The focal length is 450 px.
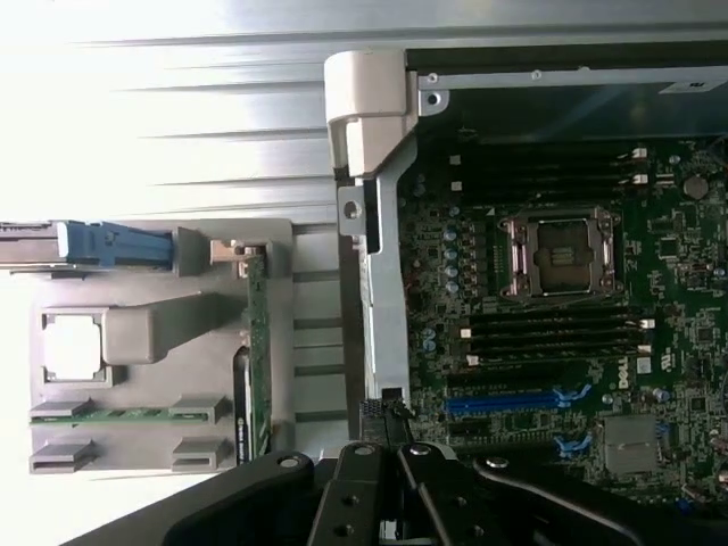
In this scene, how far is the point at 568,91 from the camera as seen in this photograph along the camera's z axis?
22.7 cm

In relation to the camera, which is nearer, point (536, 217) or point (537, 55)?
point (537, 55)

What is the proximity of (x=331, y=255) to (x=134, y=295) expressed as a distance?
16.5 centimetres

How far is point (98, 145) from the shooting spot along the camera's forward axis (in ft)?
1.215

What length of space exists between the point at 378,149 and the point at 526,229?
193 millimetres

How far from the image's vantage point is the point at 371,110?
0.678ft

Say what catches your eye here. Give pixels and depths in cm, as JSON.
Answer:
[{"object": "round pivot pin", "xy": [361, 449], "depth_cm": 10.9}]

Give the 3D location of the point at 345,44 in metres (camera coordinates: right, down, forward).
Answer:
(-0.015, -0.194, 0.371)

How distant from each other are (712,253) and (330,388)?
338 millimetres

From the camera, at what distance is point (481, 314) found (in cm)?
35.9

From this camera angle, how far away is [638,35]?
37.3 cm

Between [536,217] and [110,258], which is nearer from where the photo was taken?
[110,258]

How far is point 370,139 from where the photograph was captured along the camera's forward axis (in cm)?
21.0

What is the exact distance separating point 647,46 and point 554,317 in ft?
0.684

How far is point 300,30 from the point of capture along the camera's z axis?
370mm

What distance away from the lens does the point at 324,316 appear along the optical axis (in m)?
0.378

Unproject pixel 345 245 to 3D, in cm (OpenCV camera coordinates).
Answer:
(-1.4, -2.6, 35.7)

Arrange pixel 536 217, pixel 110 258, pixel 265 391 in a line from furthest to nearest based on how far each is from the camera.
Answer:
pixel 536 217
pixel 265 391
pixel 110 258
